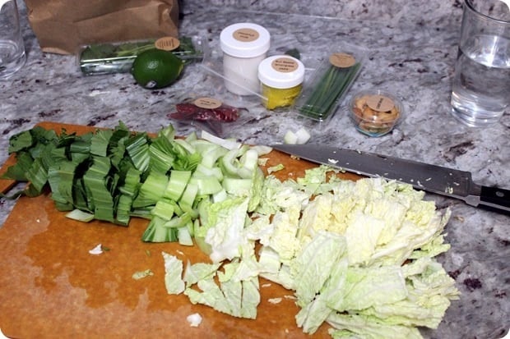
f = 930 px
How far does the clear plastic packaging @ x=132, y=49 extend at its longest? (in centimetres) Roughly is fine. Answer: approximately 15 cm
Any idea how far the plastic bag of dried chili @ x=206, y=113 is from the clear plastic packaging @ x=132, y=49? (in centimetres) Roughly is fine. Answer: approximately 15 cm
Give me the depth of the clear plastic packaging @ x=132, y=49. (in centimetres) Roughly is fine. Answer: approximately 108 cm
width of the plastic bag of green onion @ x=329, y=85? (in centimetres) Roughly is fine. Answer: approximately 4 cm
